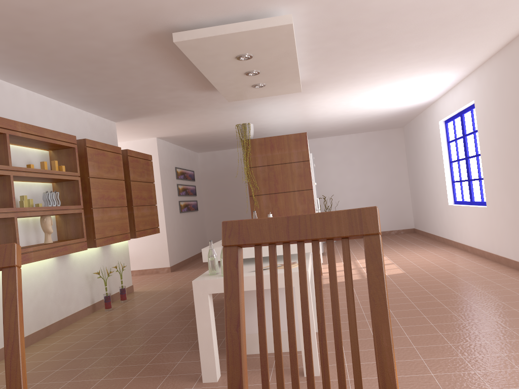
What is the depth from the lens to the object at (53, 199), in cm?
442.0
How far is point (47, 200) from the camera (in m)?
4.344
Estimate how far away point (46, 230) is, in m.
4.240
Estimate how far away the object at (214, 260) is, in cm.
304.0
